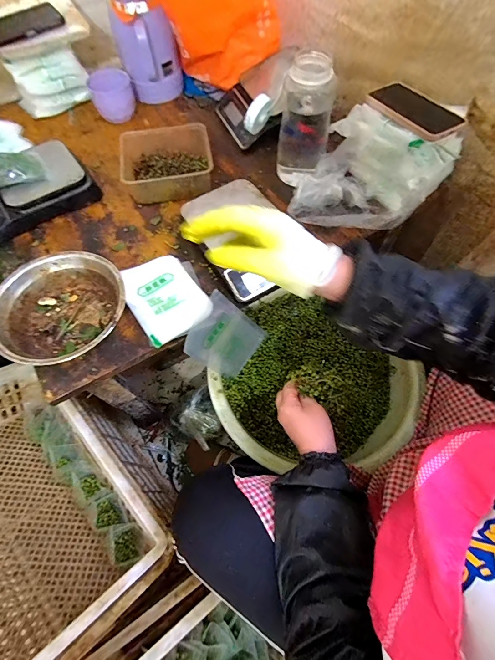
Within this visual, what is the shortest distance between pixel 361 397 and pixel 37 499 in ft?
2.15

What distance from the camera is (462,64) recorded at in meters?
0.52

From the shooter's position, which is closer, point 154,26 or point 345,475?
point 345,475

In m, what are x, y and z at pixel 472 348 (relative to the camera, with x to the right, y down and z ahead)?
(0.215, 0.019, 0.298)

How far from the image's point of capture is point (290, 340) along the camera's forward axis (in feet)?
2.07

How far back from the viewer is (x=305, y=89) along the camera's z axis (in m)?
0.52

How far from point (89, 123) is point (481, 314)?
869 mm

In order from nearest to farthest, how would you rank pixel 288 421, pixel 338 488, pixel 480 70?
1. pixel 338 488
2. pixel 288 421
3. pixel 480 70

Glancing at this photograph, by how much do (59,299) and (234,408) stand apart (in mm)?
348

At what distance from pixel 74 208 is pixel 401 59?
0.67 meters

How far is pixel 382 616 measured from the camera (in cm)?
21.6

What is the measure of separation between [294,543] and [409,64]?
0.79 meters

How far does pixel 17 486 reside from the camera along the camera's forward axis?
610 millimetres

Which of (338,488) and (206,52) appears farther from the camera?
(206,52)

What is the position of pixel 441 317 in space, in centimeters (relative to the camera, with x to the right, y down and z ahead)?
(18.5, -1.0, 30.1)

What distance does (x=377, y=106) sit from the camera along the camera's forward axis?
1.850 ft

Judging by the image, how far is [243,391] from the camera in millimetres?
569

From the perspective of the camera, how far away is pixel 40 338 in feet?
1.65

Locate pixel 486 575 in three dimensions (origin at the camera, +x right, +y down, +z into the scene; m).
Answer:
(0.142, 0.147, 0.180)

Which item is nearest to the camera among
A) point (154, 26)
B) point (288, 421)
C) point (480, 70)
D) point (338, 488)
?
point (338, 488)

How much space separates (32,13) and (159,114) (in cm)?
28.2

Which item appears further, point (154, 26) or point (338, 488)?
point (154, 26)

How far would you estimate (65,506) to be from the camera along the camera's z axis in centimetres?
60.1
